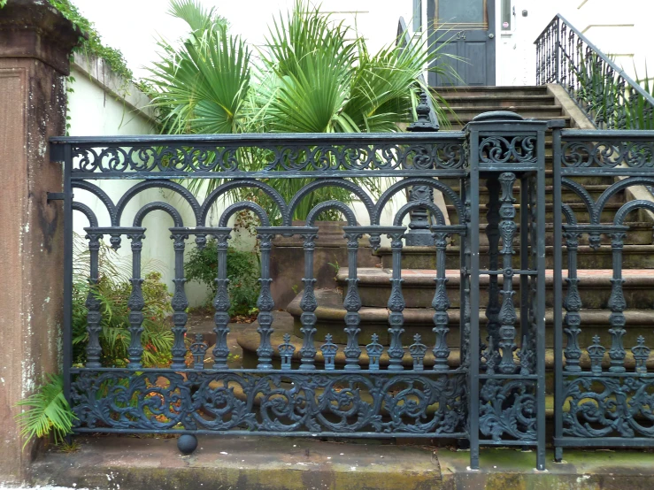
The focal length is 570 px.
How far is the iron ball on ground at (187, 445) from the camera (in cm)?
277.7
